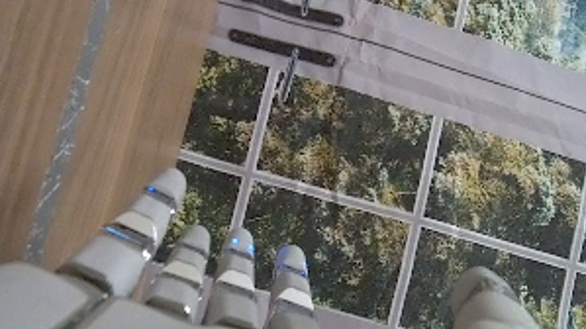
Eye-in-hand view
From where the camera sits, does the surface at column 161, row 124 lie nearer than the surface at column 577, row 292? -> yes
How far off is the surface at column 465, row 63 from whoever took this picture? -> 535 millimetres
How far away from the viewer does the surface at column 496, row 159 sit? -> 519 millimetres
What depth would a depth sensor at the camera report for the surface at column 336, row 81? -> 523 millimetres
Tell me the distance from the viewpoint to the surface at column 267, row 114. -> 514 millimetres
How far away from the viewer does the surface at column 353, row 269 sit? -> 488 millimetres
